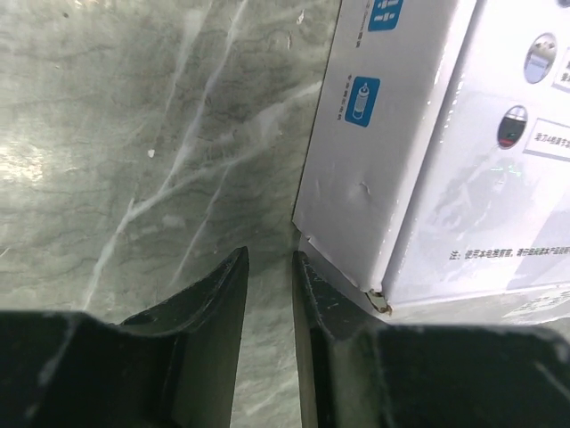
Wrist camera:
Query: What is the distance between the camera and the point at <151, 28>? [m] A rough figure will do.
Result: 0.11 metres
Query: Distance of the point at <541, 76> from the lens? [m] A rough figure will do.
Result: 0.10 metres
Query: In this picture, how far from the camera is the point at <236, 277>? [m] A rough figure will do.
Result: 0.12 metres
Query: Which is closer to the camera if you compare the point at <442, 106> and the point at <505, 178>?
Result: The point at <442, 106>
Query: So how far is the point at <505, 178> from the point at <228, 121>? [m] A rough figure will do.
Result: 0.10 metres
Query: What's the spatial distance between the point at <236, 277> and the point at <442, 106>? [m] A rough figure will do.
Result: 0.08 metres
Query: Are the camera and the point at <361, 321> separated by more than 0.2 metres? Write 1 for yes and 0 for no.
Result: 0
